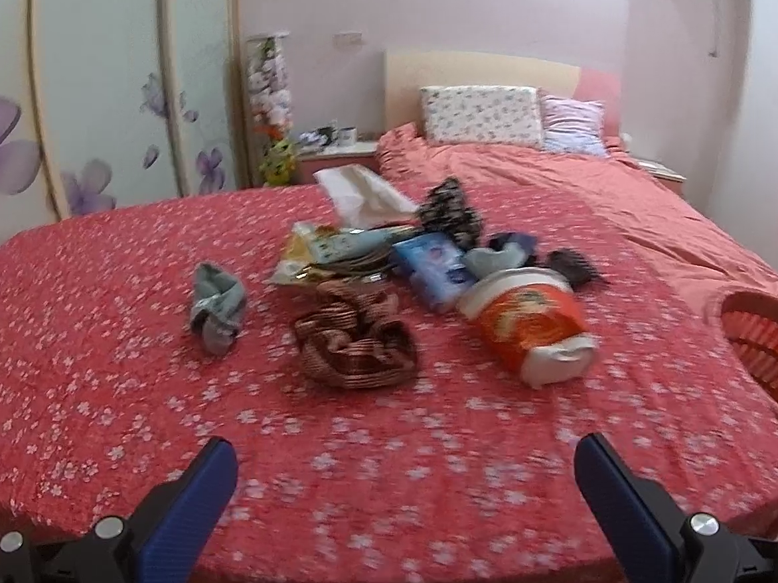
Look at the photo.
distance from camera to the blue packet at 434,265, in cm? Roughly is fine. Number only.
34
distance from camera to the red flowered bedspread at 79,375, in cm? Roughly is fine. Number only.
26
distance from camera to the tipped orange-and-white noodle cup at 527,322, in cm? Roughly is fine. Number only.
26
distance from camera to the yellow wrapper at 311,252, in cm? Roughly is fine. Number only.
38
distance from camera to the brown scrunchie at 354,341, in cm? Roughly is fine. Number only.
26
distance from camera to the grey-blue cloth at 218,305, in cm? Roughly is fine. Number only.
30
